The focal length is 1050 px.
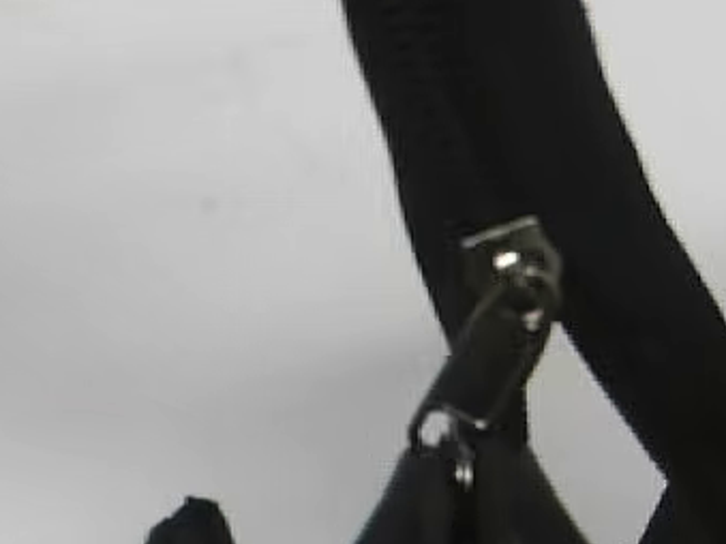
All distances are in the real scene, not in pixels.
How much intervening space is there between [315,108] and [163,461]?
0.561ft

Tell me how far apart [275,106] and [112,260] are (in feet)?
0.320

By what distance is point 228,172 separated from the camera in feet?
1.441

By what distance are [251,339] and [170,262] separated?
53 millimetres

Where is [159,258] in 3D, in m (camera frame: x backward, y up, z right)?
(-0.415, 0.005, -0.077)

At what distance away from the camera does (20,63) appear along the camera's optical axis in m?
0.508

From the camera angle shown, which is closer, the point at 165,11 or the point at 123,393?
the point at 123,393

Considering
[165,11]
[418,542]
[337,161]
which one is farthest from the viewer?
[165,11]

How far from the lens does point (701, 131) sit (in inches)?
16.08

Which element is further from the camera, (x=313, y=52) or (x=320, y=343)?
(x=313, y=52)

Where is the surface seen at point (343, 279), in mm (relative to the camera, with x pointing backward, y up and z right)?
(-392, -3, -7)

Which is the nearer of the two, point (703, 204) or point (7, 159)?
point (703, 204)

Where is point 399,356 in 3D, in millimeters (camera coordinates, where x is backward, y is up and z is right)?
(-365, -29, 13)

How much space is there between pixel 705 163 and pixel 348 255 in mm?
142

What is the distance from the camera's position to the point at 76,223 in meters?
0.434

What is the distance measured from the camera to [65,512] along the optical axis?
0.352 meters

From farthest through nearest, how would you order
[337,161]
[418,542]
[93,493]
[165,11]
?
[165,11], [337,161], [93,493], [418,542]

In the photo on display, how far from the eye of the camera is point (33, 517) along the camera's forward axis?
13.89 inches

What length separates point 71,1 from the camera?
20.96 inches

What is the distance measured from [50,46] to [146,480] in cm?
24.5

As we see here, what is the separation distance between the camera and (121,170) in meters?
0.450

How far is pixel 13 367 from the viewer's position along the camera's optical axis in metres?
0.394

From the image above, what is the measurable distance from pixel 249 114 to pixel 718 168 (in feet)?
0.645
